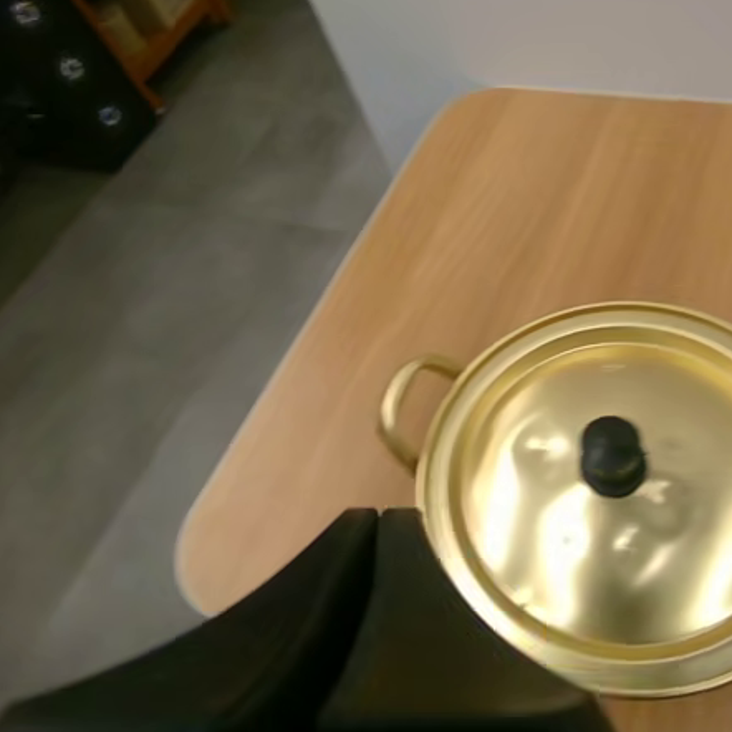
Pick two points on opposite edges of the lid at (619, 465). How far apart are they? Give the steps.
Actual size: about 16.8 cm
Opposite edges: (567, 309), (695, 691)
Size in the image = sqrt((695 - 567)^2 + (691 - 309)^2) = 403 px
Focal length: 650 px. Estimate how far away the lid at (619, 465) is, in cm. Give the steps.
Distance from the camera = focal length * actual size / size in the image = 650 * 16.8 / 403 = 27.1 cm
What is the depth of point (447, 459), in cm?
28.5
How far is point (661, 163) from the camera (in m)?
0.445
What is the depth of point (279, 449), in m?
0.400
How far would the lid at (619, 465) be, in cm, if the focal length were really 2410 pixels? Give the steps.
Distance from the camera = focal length * actual size / size in the image = 2410 * 16.8 / 403 = 100.5 cm
